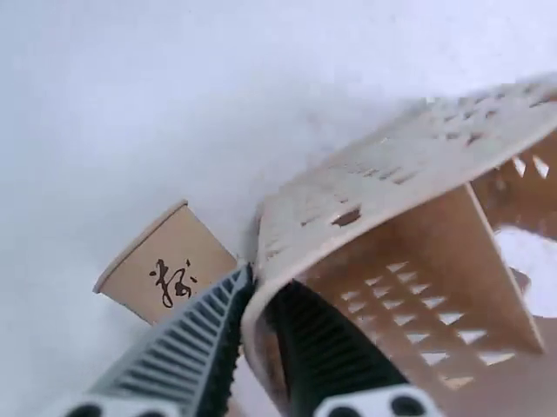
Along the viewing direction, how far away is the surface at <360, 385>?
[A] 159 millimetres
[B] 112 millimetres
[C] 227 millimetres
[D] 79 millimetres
[D]
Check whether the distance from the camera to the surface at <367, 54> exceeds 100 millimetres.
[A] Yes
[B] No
[A]
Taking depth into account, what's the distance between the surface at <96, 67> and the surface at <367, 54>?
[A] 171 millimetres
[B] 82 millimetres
[A]
